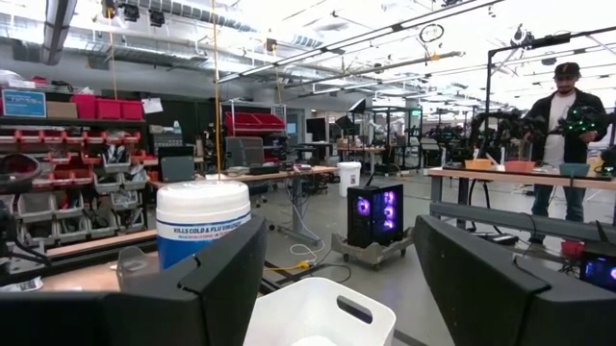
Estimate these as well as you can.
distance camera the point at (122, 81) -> Approximately 4.62 metres
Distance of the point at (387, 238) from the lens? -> Approximately 2.26 metres
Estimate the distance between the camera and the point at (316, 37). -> Approximately 4.68 metres
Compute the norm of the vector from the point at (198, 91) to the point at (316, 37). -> Approximately 2.07 metres
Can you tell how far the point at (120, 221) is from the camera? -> Approximately 2.27 metres
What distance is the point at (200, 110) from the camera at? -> Approximately 4.82 metres
